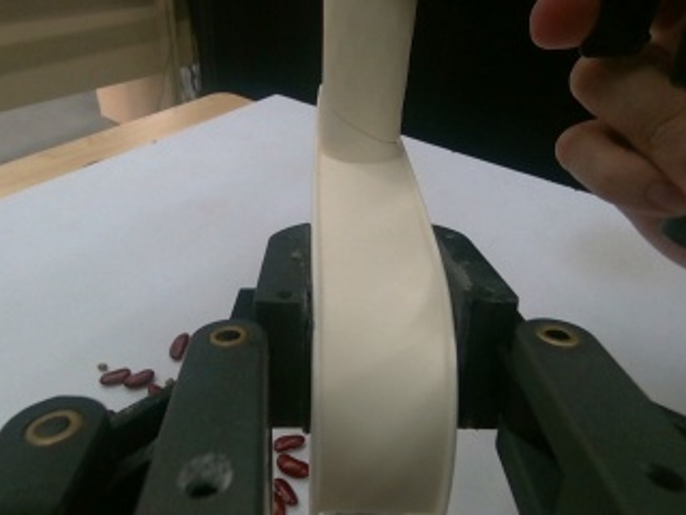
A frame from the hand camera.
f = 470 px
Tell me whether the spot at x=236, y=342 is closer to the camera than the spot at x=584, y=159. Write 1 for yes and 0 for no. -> 1
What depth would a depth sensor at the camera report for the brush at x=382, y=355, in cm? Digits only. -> 7
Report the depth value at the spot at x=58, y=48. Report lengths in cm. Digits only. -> 134
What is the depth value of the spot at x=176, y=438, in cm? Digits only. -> 5
